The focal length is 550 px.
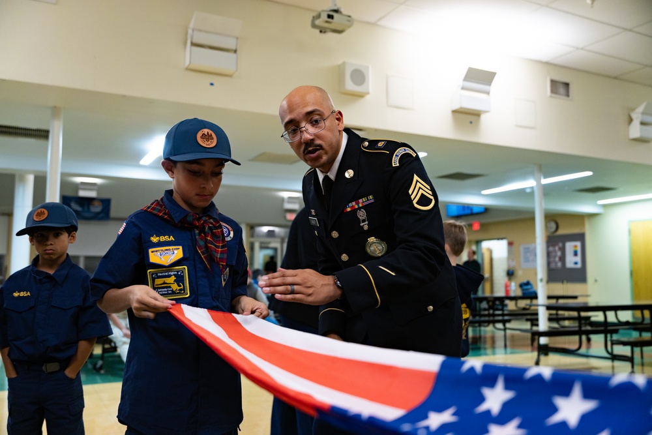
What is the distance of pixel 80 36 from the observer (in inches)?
208

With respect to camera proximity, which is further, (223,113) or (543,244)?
(543,244)

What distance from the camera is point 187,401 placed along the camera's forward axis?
1470 millimetres

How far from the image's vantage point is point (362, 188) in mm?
1736

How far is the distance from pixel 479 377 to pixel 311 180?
1.14 meters

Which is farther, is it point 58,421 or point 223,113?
point 223,113

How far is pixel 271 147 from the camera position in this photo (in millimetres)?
8469

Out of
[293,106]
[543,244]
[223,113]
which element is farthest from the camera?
[543,244]

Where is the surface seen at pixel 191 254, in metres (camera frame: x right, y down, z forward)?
(-0.39, 0.11, 1.58)

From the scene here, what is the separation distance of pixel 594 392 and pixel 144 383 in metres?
1.11

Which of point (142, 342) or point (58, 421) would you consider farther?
point (58, 421)

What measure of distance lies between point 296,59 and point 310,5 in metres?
0.68

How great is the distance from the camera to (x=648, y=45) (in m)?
7.80

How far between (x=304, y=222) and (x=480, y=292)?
15.8 meters

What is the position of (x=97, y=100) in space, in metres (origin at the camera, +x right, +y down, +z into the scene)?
(-2.39, -1.23, 5.72)

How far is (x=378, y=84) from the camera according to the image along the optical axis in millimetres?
6867

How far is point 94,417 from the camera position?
4504 mm

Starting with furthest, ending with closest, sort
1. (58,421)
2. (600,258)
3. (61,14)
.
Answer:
(600,258) > (61,14) > (58,421)

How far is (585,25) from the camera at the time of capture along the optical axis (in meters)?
7.09

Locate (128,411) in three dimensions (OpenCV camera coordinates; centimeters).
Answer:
(-53, 51, 145)

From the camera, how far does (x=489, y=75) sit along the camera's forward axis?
7.56 m

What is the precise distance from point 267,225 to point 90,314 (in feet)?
39.3

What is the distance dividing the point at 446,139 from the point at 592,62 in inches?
116
